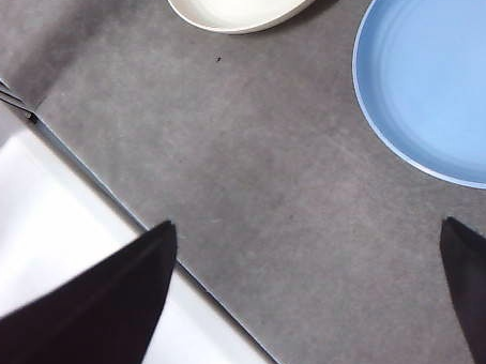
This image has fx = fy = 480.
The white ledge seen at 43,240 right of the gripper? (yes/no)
no
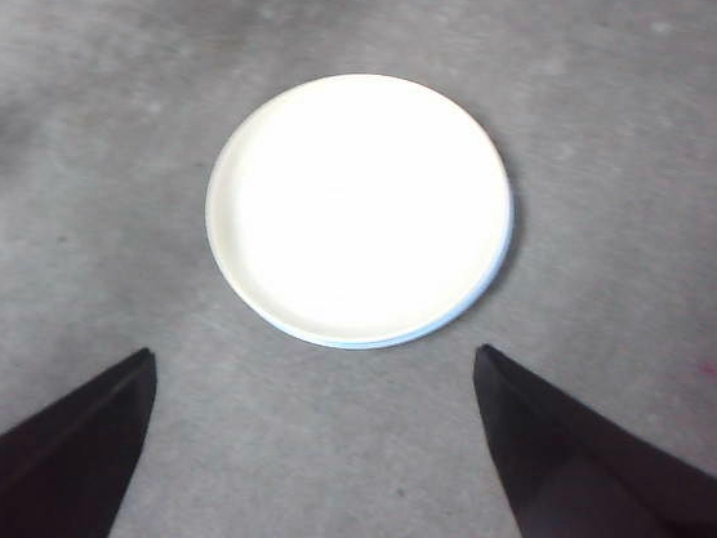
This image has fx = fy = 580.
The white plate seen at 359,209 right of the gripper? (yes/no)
yes
